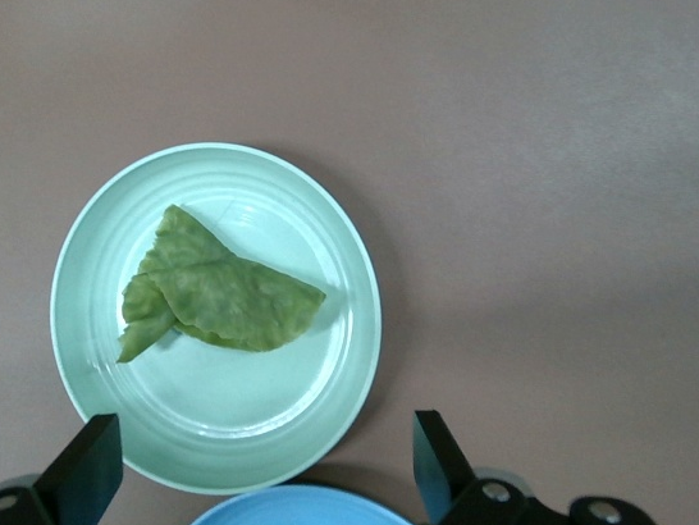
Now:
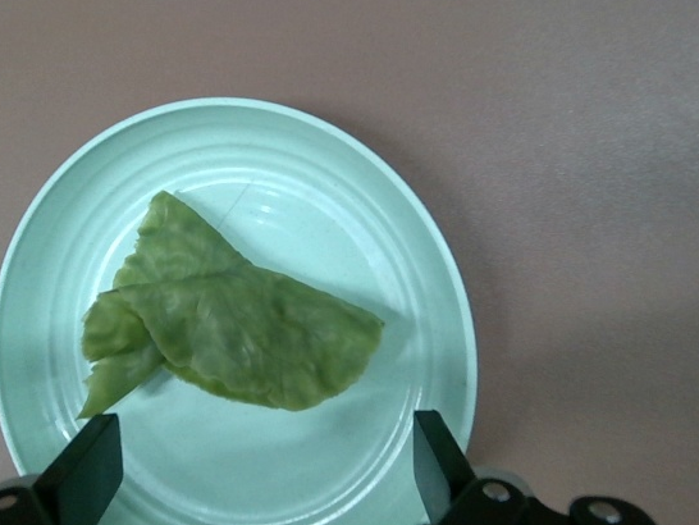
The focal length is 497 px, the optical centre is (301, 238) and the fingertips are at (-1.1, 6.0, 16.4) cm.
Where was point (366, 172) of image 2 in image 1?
[312, 193]
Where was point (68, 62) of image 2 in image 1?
[99, 108]
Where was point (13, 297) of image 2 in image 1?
[66, 280]
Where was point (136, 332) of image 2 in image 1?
[157, 302]
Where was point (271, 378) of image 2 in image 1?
[249, 330]
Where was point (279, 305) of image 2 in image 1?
[255, 282]
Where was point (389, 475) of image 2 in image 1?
[327, 396]
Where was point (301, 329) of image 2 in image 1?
[269, 298]
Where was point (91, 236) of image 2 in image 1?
[120, 236]
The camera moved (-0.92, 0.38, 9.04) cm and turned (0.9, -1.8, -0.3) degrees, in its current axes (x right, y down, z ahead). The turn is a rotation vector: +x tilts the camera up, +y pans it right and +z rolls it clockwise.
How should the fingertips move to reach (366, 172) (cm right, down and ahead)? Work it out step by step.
Same point in image 1: (312, 193)
Lens distortion: small
With the camera's turn undone = (312, 193) rotated by (-0.9, 1.8, 0.3) degrees = (328, 201)
Parallax in x = 328 - 366 = -38 px
Pixels from centre = 328 - 301 = 27 px
Depth = (focal length * move right - pixels from centre * move ahead) / parallax = (497 * (-0.92) - 27 * 9.04) / (-38) = (-457.24 - 244.08) / (-38) = -701.32 / (-38) = 18.5 cm
Right of the camera = (x - centre x) * depth / focal length = (366 - 301) * 18.5 / 497 = 2.4 cm
Down from the camera = (y - centre y) * depth / focal length = (172 - 238) * 18.5 / 497 = -2.5 cm
Offset = (right, down, depth) - fingertips = (2.4, -2.5, 18.5) - (-1.1, 6.0, 16.4) = (3.5, -8.5, 2.1) cm
Would the fingertips close on that exact spot? no
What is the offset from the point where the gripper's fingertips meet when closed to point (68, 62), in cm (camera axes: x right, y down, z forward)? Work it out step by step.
Same point in image 1: (99, 108)
Lens distortion: small
With the camera's turn undone = (99, 108) rotated by (-0.9, 1.8, 0.3) degrees = (118, 117)
Parallax in y = 117 - 62 = 55 px
Pixels from centre = 117 - 238 = -121 px
Depth = (focal length * move down - pixels from centre * move ahead) / parallax = (497 * 0.38 - (-121) * 9.04) / 55 = (188.86 - (-1093.84)) / 55 = 1282.7 / 55 = 23.3 cm
Right of the camera ≈ -11.0 cm
Down from the camera ≈ -8.4 cm
Offset = (right, down, depth) - fingertips = (-11.0, -8.4, 23.3) - (-1.1, 6.0, 16.4) = (-9.9, -14.4, 6.9) cm
Would the fingertips close on that exact spot? no
